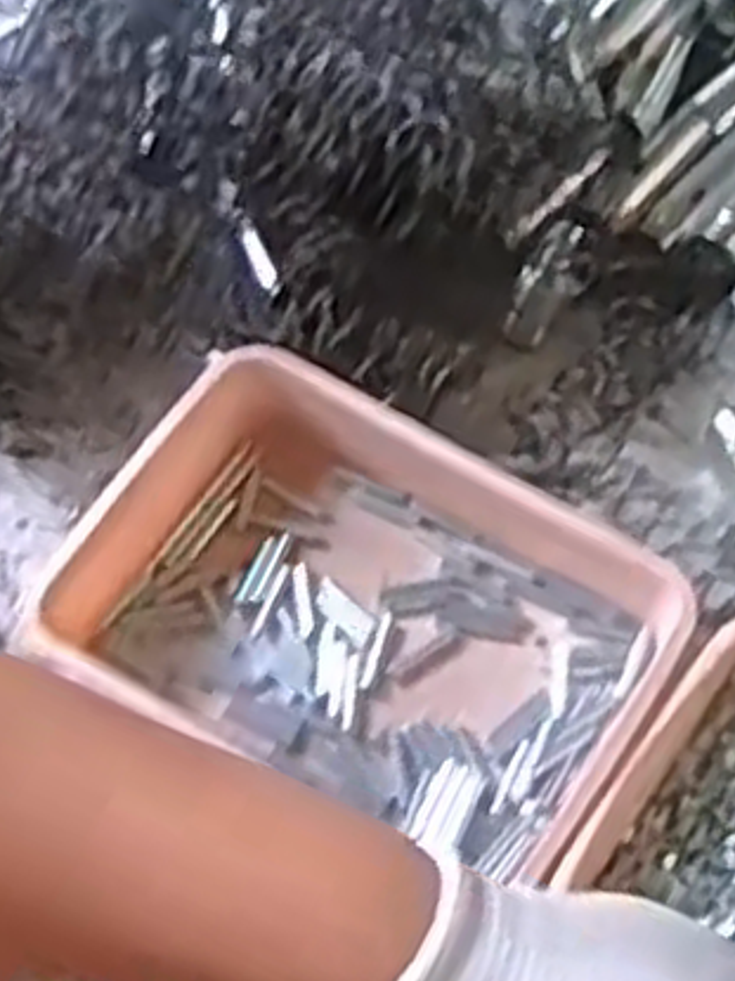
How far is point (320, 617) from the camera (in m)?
0.52
